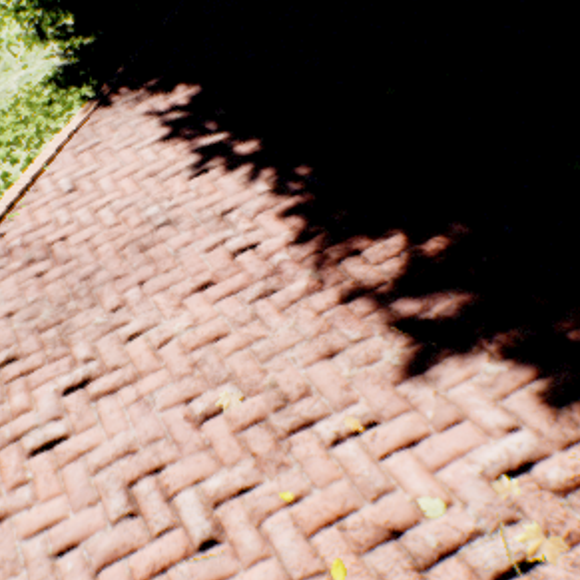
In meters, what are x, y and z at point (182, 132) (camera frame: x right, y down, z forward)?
(-1.07, -1.56, 6.09)

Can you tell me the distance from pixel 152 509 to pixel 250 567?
601 millimetres

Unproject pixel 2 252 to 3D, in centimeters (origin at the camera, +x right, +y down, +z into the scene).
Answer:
(-256, -32, 533)

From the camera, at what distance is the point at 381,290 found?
4.22 m

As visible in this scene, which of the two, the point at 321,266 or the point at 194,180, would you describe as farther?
the point at 194,180

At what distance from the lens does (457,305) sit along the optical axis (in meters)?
4.03

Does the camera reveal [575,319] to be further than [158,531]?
Yes

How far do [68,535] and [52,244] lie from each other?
8.59 feet

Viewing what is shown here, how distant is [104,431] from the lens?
384cm

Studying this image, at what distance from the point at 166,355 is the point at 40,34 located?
7107mm

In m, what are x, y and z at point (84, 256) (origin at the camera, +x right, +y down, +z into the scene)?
(-1.69, -0.27, 5.05)

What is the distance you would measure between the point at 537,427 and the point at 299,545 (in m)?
1.25

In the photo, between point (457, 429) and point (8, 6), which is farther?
point (8, 6)

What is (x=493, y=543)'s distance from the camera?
3130 millimetres

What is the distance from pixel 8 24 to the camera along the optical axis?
29.5ft

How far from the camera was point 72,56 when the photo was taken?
838cm

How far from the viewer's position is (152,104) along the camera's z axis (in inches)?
263

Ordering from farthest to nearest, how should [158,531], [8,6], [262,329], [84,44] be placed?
1. [8,6]
2. [84,44]
3. [262,329]
4. [158,531]

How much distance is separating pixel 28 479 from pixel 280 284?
6.54 ft

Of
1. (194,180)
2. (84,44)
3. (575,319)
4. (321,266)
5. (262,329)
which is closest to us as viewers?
(575,319)

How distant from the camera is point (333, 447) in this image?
354cm

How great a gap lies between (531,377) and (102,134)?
470 cm

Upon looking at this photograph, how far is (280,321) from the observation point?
4183 millimetres
